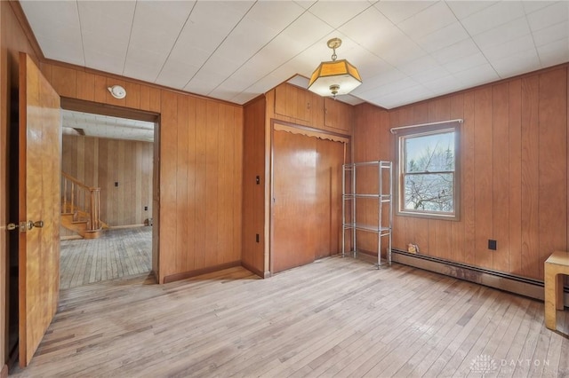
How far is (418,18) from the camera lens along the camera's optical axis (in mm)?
1769

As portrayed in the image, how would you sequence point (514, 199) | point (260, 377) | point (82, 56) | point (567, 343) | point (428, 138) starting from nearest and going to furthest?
point (260, 377)
point (567, 343)
point (82, 56)
point (514, 199)
point (428, 138)

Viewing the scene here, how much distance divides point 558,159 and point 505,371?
2.23 meters

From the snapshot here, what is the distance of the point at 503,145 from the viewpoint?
2811 millimetres

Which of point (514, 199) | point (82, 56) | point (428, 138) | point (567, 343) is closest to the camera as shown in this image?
point (567, 343)

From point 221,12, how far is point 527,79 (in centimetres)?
326

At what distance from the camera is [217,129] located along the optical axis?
3363mm

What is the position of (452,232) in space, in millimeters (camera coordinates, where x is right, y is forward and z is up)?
(2260, 3229, -582)

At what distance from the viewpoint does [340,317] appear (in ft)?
7.29

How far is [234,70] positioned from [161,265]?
8.01 ft

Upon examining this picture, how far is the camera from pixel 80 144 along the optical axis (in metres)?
6.34

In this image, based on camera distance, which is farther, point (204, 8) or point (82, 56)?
point (82, 56)

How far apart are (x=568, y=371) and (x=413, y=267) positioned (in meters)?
1.96

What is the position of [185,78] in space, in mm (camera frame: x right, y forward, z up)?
(-1125, 2717, 1256)

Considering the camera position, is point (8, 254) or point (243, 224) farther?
point (243, 224)

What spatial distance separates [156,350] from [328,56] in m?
2.85

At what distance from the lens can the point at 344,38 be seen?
200 cm

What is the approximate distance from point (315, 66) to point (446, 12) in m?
1.11

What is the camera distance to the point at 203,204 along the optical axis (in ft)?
10.8

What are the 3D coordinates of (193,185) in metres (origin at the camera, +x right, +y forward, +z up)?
(-1.22, 3.20, 0.04)

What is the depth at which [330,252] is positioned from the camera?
4.08 m

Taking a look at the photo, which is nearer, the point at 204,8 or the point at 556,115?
the point at 204,8

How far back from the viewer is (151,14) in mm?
1714
